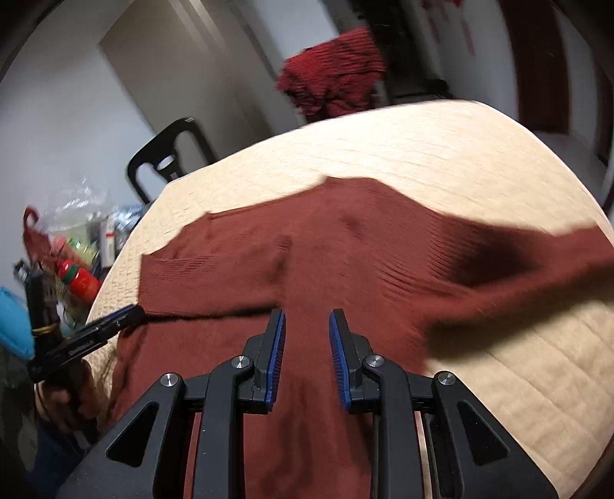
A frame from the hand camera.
[request] Would you say the spot at (251,112) sits under 51 cm away from the camera? True or false?
[reply] false
[request] What distance separates the sweater @ (345,250) from the camera, in centimeters? Number only.
[reply] 17.5
[request] Roughly how far is the spot at (314,357) from the sweater @ (345,250) in the actual scene, in centimeters? Number only.
[reply] 8.1
[request] What's the z-distance of the spot at (398,215) from the camera, in centimeters? Number only.
[reply] 17.6
